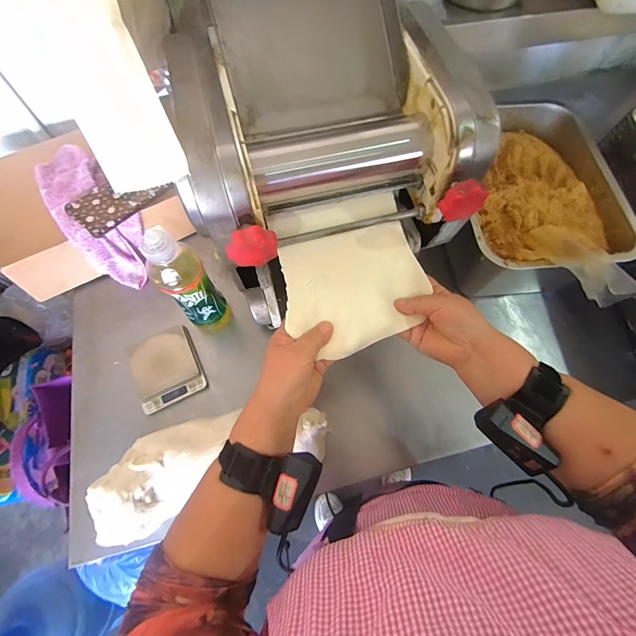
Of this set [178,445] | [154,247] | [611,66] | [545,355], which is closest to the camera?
[154,247]

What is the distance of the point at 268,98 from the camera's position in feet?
1.168

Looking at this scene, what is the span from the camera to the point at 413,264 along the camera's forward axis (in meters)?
0.382

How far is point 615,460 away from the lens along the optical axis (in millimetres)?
268

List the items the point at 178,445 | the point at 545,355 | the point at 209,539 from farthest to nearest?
the point at 545,355 → the point at 178,445 → the point at 209,539

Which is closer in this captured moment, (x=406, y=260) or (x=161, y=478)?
(x=406, y=260)

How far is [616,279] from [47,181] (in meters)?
0.921

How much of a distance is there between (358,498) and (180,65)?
122.8cm

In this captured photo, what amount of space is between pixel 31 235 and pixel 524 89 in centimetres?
119.2

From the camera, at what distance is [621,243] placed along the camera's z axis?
50.9 centimetres

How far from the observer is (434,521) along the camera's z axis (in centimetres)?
26.2

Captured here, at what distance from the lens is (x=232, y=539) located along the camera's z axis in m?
0.297

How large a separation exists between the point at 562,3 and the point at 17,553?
6.230 feet

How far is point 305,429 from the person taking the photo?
1.532 ft

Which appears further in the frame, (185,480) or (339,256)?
(185,480)

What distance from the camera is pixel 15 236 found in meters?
0.581

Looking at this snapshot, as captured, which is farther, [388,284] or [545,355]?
[545,355]

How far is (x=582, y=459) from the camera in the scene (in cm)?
28.2

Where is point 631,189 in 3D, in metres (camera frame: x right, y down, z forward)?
(0.541, -0.221, 0.555)

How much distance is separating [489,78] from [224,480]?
3.595 ft

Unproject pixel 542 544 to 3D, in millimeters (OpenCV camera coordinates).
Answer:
(161, 162, 229)

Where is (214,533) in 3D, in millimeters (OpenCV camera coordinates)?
(-91, 191, 292)

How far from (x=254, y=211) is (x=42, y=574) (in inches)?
42.02
